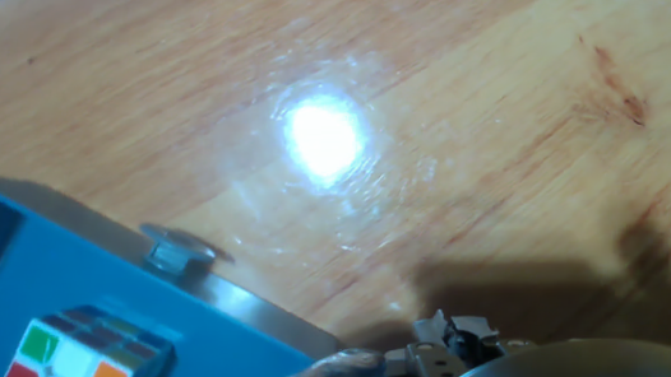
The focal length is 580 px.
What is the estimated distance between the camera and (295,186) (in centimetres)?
33.2

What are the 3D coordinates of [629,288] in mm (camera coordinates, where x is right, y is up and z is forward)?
(166, -56, 321)

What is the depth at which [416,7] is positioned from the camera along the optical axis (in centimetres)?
33.1

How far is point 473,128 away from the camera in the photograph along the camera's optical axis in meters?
0.328

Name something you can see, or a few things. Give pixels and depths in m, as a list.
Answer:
- drawer (12, 279): 0.335 m
- short handle (179, 247): 0.280 m

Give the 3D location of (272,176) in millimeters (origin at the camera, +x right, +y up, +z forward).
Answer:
(-36, 7, 333)

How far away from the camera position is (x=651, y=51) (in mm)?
324

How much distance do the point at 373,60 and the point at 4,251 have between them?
9.33 inches

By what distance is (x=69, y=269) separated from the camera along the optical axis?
1.097 ft

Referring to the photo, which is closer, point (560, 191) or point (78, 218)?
point (78, 218)

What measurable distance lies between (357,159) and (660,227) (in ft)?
0.572

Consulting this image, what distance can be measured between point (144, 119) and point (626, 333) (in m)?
0.300

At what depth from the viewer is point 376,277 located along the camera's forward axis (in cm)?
32.9

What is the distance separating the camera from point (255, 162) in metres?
0.334

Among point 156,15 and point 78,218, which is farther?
point 156,15

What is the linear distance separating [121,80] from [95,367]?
16.1 cm

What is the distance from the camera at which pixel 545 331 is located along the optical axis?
0.323 metres

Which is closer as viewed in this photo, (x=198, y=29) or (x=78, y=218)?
(x=78, y=218)
